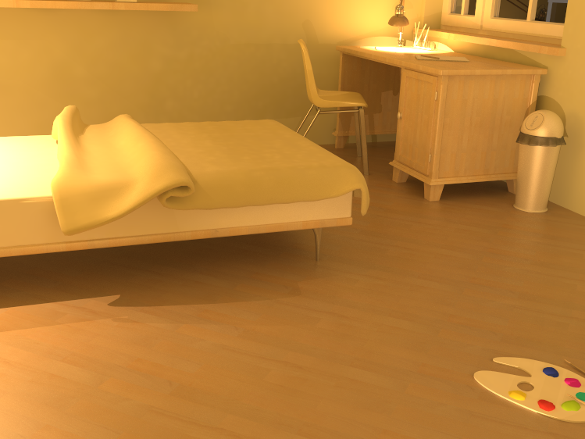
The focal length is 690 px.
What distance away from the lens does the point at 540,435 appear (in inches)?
72.0

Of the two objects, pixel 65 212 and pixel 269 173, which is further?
pixel 269 173

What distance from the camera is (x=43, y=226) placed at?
2.47 metres

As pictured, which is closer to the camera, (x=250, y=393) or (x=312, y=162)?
(x=250, y=393)

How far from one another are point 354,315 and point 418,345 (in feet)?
0.95

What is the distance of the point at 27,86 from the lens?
14.3ft

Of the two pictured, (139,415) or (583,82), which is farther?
(583,82)

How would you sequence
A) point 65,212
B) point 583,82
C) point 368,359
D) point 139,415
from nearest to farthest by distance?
point 139,415
point 368,359
point 65,212
point 583,82

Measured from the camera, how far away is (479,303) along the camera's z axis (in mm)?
2604

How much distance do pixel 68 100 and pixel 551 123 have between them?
2.92 meters

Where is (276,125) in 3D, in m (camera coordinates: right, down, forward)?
(-0.08, -0.48, 3.57)

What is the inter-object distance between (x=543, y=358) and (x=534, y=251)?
1024mm

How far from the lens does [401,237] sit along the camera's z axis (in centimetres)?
327

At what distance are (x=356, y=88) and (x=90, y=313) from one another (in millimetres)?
3016

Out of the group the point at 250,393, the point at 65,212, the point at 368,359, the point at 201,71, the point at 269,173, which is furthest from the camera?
the point at 201,71

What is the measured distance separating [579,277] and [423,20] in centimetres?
277

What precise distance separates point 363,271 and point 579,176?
155cm

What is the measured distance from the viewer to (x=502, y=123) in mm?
3876

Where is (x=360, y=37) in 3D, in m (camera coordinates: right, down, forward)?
(0.49, -1.30, 4.99)

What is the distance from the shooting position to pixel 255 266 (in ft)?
9.45

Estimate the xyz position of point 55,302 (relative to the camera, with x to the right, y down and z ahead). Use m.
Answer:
(-0.85, 0.30, 2.51)

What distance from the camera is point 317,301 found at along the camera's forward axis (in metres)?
2.58

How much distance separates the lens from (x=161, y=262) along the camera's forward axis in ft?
9.51
